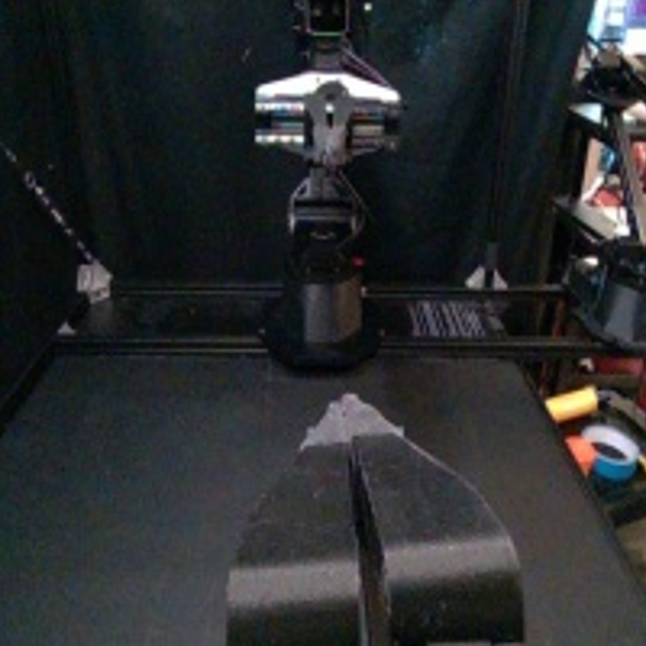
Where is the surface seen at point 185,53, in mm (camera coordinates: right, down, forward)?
(-227, -334, 849)

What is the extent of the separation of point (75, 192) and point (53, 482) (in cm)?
45.8

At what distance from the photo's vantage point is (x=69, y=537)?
0.511 m

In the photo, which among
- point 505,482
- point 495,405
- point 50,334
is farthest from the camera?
point 50,334

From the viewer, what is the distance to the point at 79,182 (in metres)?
0.887

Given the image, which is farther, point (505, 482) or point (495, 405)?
point (495, 405)

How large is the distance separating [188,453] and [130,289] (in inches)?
15.47

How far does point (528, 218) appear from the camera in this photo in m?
0.895

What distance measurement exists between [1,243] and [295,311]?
1.381ft

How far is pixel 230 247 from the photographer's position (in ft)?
3.129

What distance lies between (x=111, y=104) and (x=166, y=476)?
54.2 centimetres

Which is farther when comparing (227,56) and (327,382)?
(227,56)

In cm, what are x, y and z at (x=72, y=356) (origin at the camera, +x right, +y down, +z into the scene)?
(-37.3, 3.8, 75.7)

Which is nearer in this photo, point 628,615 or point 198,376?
point 628,615

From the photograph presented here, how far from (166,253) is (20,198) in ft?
0.846

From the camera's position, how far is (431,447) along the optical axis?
62.3 centimetres

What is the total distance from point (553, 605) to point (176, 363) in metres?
0.542

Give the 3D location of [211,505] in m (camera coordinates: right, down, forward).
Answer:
(-0.121, 0.149, 0.546)

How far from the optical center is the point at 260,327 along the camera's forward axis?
822 mm

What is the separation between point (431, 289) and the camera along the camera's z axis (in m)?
0.895

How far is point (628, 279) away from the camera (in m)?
0.718

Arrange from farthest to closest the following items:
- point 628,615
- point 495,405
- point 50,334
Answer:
point 50,334, point 495,405, point 628,615

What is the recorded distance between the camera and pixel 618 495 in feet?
2.437
